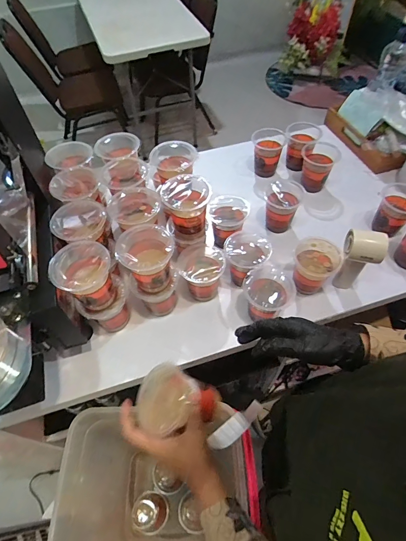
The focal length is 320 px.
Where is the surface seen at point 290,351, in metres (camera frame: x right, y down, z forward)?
(0.120, 0.110, 0.442)

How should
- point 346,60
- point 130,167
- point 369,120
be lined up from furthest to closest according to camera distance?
1. point 346,60
2. point 369,120
3. point 130,167

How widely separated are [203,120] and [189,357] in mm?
2068

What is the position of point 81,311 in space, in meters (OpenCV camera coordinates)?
(-0.208, 0.070, 0.553)

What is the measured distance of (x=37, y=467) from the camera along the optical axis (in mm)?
1178

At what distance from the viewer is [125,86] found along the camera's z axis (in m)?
2.122

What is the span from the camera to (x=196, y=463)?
41.6 cm

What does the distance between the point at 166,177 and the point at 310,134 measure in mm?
461

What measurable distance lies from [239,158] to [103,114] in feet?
4.957

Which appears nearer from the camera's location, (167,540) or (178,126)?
(167,540)

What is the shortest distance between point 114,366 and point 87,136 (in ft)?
6.720

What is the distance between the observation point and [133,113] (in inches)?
87.10

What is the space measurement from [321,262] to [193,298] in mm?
264

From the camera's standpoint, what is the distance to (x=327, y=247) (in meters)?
0.623

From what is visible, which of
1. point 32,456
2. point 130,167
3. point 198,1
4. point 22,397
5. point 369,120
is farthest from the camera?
point 198,1

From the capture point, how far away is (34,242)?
495mm

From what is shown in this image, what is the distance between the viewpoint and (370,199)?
811mm

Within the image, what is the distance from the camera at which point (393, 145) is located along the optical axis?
0.829 m

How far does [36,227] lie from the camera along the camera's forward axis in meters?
0.523

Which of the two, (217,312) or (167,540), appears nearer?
(217,312)

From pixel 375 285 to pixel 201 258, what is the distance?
376 mm

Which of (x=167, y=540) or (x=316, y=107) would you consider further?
(x=316, y=107)

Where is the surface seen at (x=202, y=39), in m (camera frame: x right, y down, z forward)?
(-0.004, -1.231, 1.725)
